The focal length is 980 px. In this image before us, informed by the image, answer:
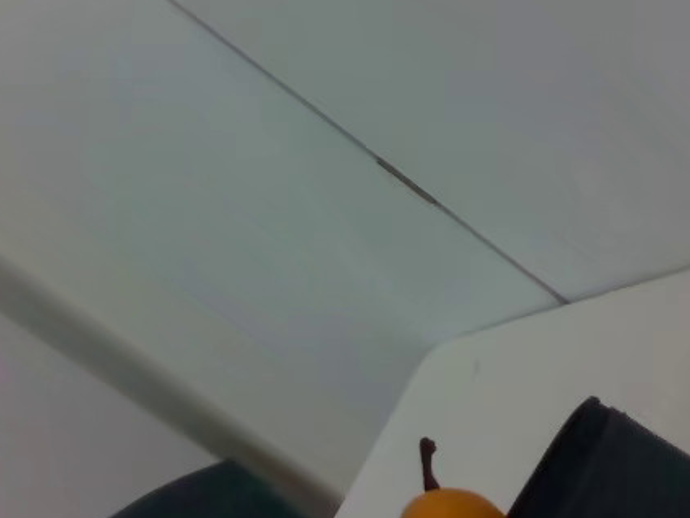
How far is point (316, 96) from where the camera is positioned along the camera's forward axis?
50.1 cm

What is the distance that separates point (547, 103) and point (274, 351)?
45.2cm

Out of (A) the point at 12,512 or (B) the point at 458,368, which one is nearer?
(B) the point at 458,368

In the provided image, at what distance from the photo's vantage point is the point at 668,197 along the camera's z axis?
0.445m

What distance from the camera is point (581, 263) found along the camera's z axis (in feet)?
1.698

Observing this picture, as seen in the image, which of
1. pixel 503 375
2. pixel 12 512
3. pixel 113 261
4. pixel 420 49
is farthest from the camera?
pixel 12 512

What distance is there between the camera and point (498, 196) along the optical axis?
0.501m

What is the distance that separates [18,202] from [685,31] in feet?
2.093

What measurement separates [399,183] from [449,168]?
3.9 centimetres

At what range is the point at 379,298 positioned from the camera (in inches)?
25.80

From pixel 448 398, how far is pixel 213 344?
1.117 ft

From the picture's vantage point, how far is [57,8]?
0.550 meters

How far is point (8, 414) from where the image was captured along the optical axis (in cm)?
115.0

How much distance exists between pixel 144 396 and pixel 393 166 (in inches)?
29.16

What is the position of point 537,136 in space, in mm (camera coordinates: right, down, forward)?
(87, -55, 450)

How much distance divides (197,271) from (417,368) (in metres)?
0.202

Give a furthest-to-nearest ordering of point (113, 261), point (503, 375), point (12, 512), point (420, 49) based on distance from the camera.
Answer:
point (12, 512) > point (113, 261) > point (503, 375) > point (420, 49)

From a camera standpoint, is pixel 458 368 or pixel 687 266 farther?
pixel 458 368

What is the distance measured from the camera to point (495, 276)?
1.857ft

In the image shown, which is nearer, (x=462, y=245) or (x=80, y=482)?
(x=462, y=245)

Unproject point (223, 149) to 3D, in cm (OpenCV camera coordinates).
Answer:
(-7.3, -6.7, 59.3)

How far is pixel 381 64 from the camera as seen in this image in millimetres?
457

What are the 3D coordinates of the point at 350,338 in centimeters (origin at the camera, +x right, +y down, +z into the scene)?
(0.4, 5.9, 73.0)
